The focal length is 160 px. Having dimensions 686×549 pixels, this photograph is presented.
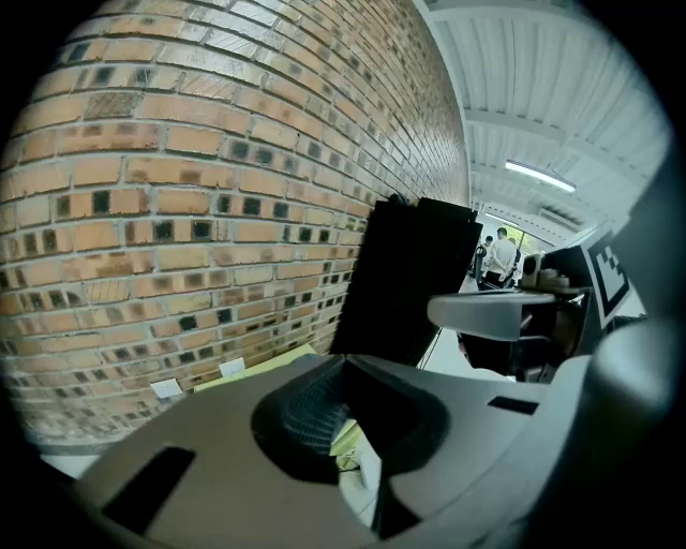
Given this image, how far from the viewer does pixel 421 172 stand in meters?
0.94

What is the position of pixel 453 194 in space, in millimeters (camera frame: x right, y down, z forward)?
(1592, -1103, 1934)

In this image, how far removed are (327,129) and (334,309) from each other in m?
0.74

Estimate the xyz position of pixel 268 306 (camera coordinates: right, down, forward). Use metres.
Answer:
(-0.248, 0.116, 0.512)

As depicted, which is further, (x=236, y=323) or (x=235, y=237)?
(x=236, y=323)

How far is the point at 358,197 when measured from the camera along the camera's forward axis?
2.012 ft

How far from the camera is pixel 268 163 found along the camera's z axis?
1.098 ft

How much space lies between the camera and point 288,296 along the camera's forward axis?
561 millimetres

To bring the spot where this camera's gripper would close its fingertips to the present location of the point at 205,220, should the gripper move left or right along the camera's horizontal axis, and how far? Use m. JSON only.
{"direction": "left", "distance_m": 0.311}

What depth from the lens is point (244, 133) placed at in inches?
10.32

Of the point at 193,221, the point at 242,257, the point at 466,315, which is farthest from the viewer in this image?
the point at 242,257

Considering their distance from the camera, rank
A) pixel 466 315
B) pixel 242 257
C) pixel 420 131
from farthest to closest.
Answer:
pixel 420 131 > pixel 242 257 > pixel 466 315

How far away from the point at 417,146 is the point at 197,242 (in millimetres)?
1139

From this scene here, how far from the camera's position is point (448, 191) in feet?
5.37

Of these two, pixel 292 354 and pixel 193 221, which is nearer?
pixel 193 221

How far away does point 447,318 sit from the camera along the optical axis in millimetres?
116

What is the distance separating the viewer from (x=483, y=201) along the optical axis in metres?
3.79

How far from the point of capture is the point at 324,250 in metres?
0.60

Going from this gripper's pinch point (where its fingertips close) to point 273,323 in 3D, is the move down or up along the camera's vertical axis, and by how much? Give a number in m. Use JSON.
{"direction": "down", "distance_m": 0.136}

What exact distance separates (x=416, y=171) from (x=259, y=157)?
0.94 meters

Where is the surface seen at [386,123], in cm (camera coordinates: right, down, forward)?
(18.7, -62.9, 53.8)

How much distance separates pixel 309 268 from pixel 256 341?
13.08 inches

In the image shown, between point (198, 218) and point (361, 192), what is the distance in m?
0.55

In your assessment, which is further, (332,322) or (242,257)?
(332,322)

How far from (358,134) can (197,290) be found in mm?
693

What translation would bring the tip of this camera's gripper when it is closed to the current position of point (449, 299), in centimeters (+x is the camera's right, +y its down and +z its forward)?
(7.8, -3.1, 0.6)

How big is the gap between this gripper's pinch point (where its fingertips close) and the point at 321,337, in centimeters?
78.5
